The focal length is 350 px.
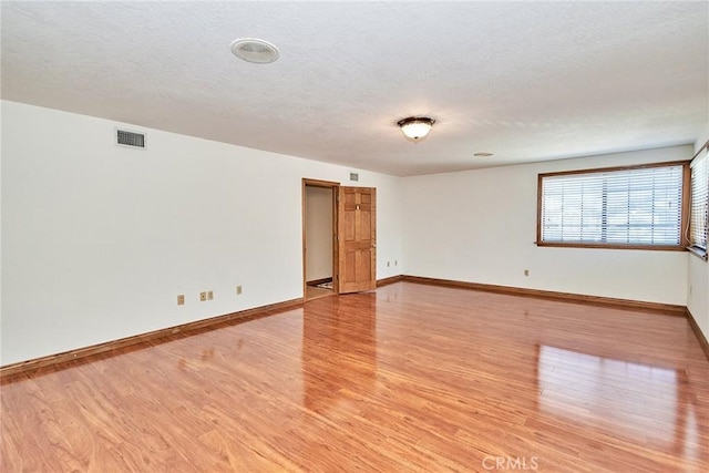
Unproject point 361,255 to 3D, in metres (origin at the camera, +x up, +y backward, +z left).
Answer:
(-0.35, -6.49, -0.14)

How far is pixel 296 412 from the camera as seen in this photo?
2.41 metres

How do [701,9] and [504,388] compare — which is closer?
[701,9]

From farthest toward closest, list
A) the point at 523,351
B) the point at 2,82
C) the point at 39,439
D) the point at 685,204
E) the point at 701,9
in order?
the point at 685,204
the point at 523,351
the point at 2,82
the point at 39,439
the point at 701,9

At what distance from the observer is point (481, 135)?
13.6 feet

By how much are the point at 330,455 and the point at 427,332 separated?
2353 mm

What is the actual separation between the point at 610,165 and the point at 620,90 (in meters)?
3.20

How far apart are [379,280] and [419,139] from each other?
156 inches

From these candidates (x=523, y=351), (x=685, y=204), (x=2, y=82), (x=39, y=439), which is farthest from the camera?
(x=685, y=204)

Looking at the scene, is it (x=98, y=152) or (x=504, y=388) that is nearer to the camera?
(x=504, y=388)

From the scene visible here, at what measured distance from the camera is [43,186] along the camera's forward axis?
10.5 feet

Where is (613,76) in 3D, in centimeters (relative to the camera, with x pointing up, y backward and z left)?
(116, -252, -188)

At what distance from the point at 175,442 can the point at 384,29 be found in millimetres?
2701

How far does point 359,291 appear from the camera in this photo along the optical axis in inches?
255

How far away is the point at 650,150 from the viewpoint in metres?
5.05

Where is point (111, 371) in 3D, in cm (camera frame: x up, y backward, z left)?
(-120, -307, 216)

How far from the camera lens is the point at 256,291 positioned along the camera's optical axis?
5.07 m

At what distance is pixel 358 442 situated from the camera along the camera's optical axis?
209cm

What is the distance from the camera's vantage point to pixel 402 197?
7918 millimetres

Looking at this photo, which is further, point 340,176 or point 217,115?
point 340,176

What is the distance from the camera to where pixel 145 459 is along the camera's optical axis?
1.95 m

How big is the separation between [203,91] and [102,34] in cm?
85

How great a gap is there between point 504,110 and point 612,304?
13.3 feet
